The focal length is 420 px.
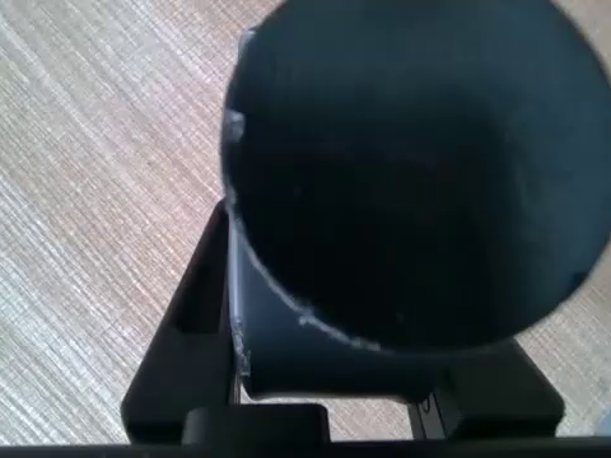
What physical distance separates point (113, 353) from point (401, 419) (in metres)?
0.130

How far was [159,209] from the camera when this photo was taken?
7.15 inches

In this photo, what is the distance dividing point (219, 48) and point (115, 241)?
0.102m

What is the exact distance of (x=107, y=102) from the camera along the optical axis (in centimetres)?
18.3

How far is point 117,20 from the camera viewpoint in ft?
0.619

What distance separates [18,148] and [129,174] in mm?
50

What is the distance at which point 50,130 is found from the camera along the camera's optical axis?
0.177 meters

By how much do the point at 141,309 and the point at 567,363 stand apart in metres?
0.199

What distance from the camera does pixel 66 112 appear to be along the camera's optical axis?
0.588ft

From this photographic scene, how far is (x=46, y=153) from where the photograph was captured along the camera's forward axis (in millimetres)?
176

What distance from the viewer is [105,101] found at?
18.3 cm

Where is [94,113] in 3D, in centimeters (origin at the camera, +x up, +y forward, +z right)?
(5.2, 18.1, -9.5)

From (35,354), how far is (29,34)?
143mm

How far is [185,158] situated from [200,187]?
0.050 feet

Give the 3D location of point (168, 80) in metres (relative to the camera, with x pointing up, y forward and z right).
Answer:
(0.069, 0.189, -0.064)

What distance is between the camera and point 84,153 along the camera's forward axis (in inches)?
7.03

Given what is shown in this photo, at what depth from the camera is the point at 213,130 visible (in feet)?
0.625

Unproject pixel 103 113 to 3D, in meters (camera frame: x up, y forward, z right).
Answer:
(0.052, 0.182, -0.091)
